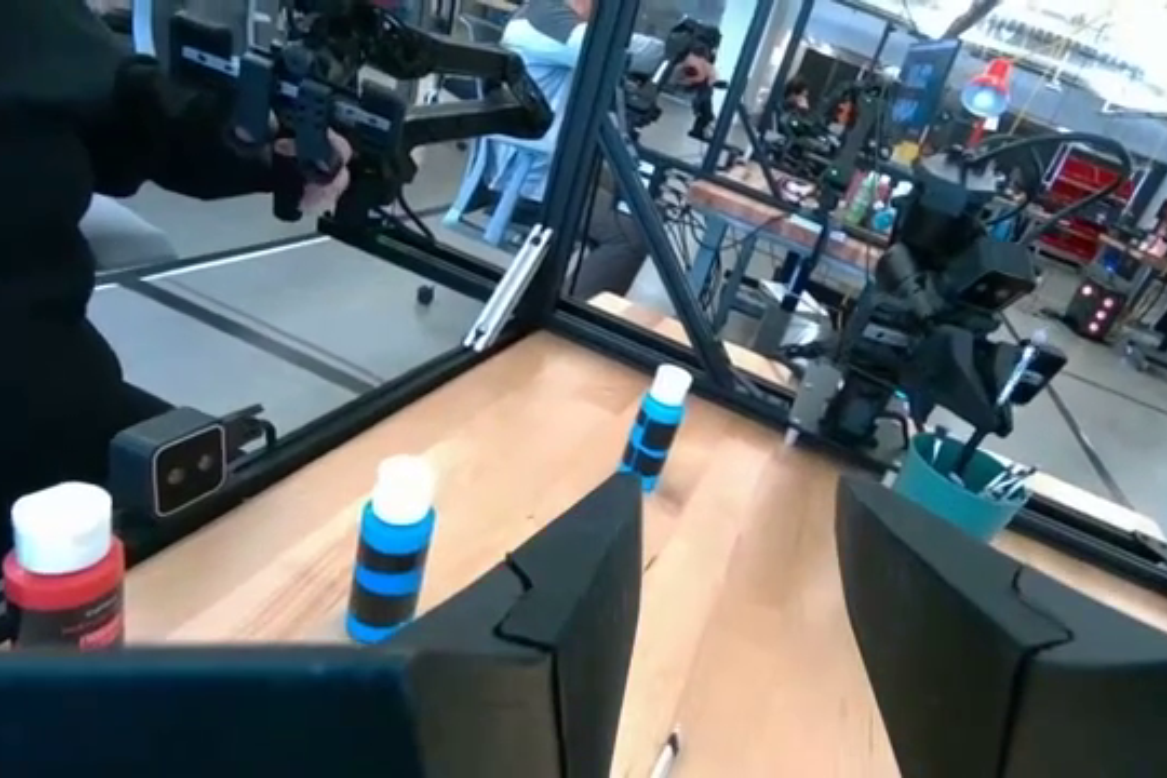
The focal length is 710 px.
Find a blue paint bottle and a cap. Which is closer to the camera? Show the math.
Blue paint bottle: at (398, 515), depth ≈ 32.9 cm
Cap: at (63, 515), depth ≈ 25.1 cm
Comparison: 25.1 < 32.9
Answer: cap
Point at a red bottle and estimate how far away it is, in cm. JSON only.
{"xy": [63, 562], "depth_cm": 25.3}
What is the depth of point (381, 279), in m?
2.755
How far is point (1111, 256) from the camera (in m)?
5.322
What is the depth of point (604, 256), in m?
2.359
